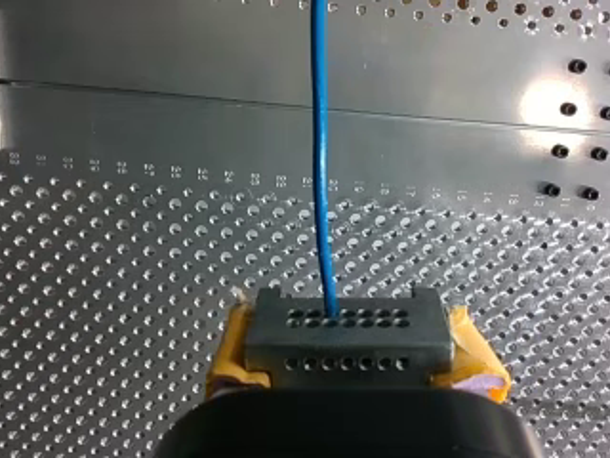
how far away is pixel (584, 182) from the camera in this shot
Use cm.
Approx. 42.9 cm

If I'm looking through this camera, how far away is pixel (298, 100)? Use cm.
Approx. 42.4 cm

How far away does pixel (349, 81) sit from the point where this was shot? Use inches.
Approx. 16.5 in

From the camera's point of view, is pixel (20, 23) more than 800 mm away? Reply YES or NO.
NO

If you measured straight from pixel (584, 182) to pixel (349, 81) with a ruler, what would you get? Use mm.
Approx. 194 mm

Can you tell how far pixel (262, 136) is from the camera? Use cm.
Approx. 43.2 cm

